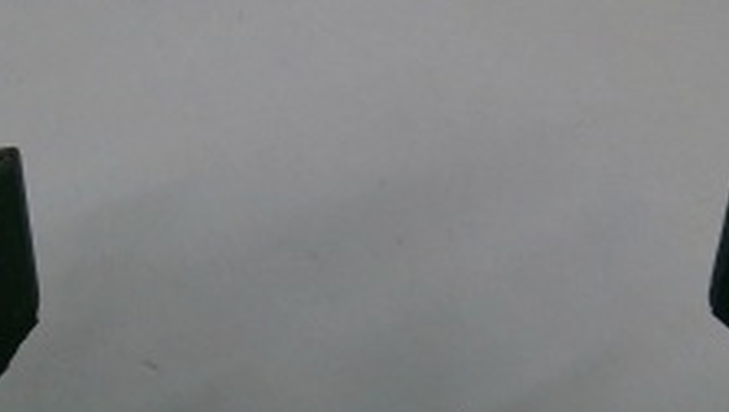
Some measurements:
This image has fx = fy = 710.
Looking at this photo, would you say the point at <406, 86> is nearer to the camera than the point at <122, 230>?
Answer:
no
Looking at this photo, would you say the point at <550, 158> is nearer to the camera than the point at <514, 394>?
Answer:
no
What is the depth value of the point at <652, 204>, in cm?
Answer:
15.7 cm.
For this image, is the point at <629, 227> less than 7.6 cm away from the camera?
Answer:
no
Say how far the point at <168, 161> is from the point at <629, 227>. Answer in cm.
Answer:
~9.8 cm
What depth would a depth sensor at the camera report for the point at <168, 161>, in cm?
Answer:
Somewhere near 14.6 cm.
Give the 3D distance separating the point at <550, 158> and the point at <514, 394>. Answer in cm.
Answer:
I'd say 5.4 cm.
Measure how far the point at <122, 230> and the point at <406, 86> are from each other. Answer in cm.
Answer:
roughly 7.1 cm
